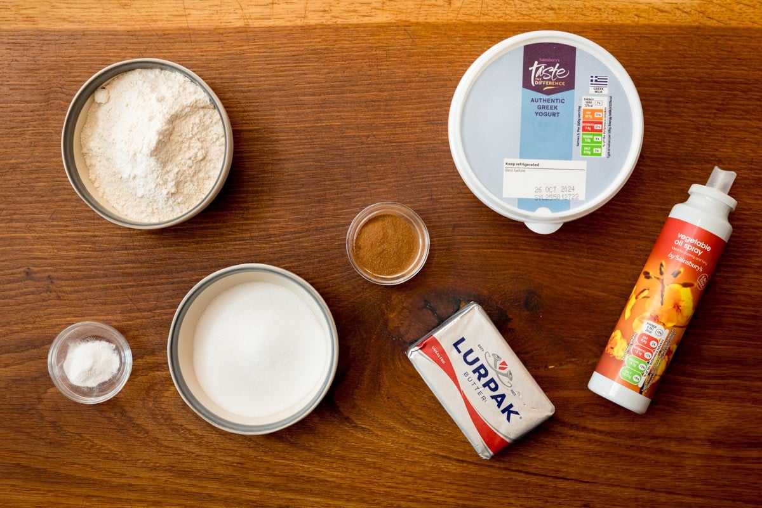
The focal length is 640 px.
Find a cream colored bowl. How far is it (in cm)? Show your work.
Location: (188, 336)
Edges: (209, 422), (281, 270)
Size in pixels = sqrt((281 - 209)^2 + (422 - 270)^2) = 168 px
Real size: about 12.7 cm
Depth = focal length * real size / size in pixels = 640 * 12.7 / 168 = 48.4 cm
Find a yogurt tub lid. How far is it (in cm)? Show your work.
Location: (545, 128)
Edges: (504, 214), (587, 39)
Size in pixels = sqrt((587 - 504)^2 + (214 - 39)^2) = 194 px
Real size: about 14.6 cm
Depth = focal length * real size / size in pixels = 640 * 14.6 / 194 = 48.2 cm
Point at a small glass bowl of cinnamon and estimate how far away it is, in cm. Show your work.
Location: (387, 243)
Edges: (354, 218), (420, 268)
Size in pixels = sqrt((420 - 354)^2 + (268 - 218)^2) = 83 px
Real size: about 6.6 cm
Depth = focal length * real size / size in pixels = 640 * 6.6 / 83 = 50.9 cm
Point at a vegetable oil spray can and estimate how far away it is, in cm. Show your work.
Location: (665, 294)
Edges: (614, 400), (724, 171)
Size in pixels = sqrt((724 - 614)^2 + (400 - 171)^2) = 254 px
Real size: about 19.3 cm
Depth = focal length * real size / size in pixels = 640 * 19.3 / 254 = 48.6 cm
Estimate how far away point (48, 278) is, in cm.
52.2
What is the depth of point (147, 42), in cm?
51.1
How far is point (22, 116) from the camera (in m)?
0.515
